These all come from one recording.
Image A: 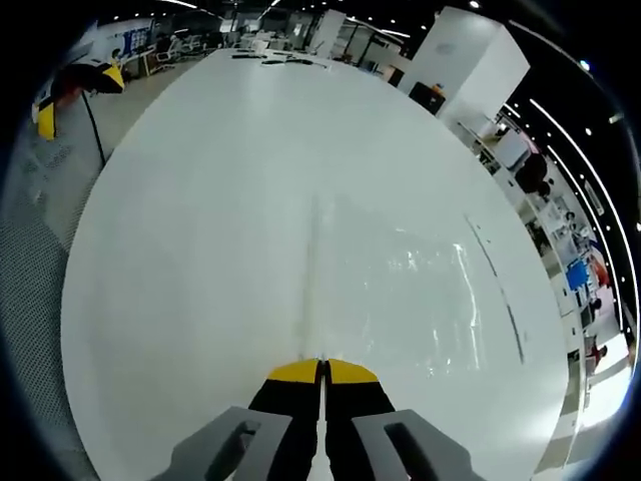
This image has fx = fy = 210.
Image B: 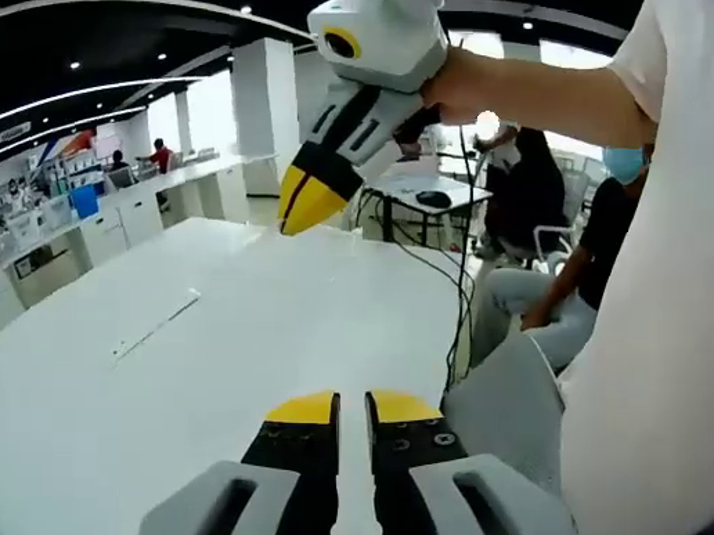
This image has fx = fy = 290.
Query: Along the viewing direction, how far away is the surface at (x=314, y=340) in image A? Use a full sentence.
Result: The surface at (x=314, y=340) in image A lies at roughly 14.6 centimetres from the camera.
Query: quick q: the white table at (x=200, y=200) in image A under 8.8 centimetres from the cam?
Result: No.
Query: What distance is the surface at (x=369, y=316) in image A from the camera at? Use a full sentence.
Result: Seen from the camera, the surface at (x=369, y=316) in image A lies at a depth of 16.9 centimetres.
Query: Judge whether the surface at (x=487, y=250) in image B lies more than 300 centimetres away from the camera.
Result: No.
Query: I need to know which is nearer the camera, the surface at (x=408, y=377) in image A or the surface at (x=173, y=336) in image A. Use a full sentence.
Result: In the depth comparison of the surface at (x=408, y=377) in image A and the surface at (x=173, y=336) in image A, the closer one is the surface at (x=173, y=336) in image A.
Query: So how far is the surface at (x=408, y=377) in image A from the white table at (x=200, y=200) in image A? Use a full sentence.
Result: Taking depth into account, the surface at (x=408, y=377) in image A and the white table at (x=200, y=200) in image A are 24.6 centimetres apart.
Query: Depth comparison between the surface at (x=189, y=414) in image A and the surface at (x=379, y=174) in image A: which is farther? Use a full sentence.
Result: In terms of distance to the camera, between the surface at (x=189, y=414) in image A and the surface at (x=379, y=174) in image A the larger belongs to the surface at (x=379, y=174) in image A.
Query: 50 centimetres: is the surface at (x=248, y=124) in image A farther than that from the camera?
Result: No.
